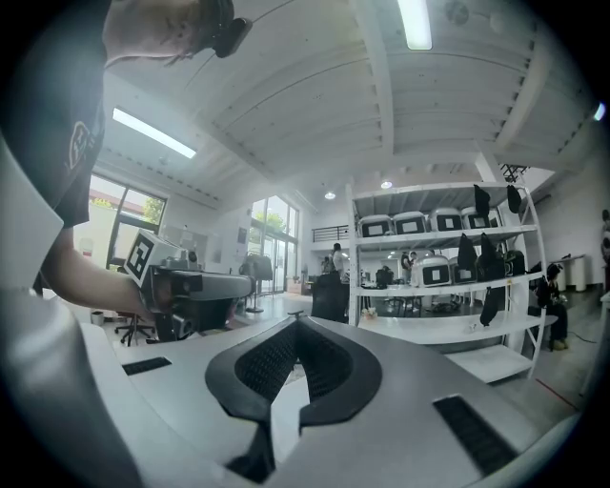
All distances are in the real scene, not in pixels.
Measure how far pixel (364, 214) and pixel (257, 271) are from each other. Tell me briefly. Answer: Estimated: 3.33 m.
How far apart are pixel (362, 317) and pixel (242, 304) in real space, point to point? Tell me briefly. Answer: Roughly 2.81 m.
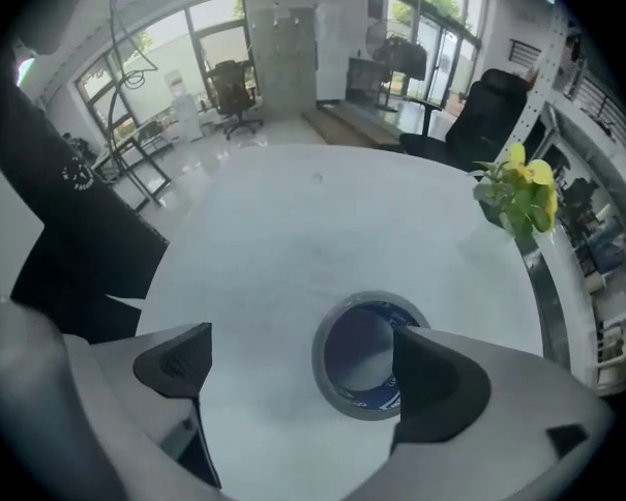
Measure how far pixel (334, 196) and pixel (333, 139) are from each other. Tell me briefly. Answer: Estimated: 1.69 m.
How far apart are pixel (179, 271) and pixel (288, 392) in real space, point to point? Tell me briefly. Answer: Roughly 0.20 m.
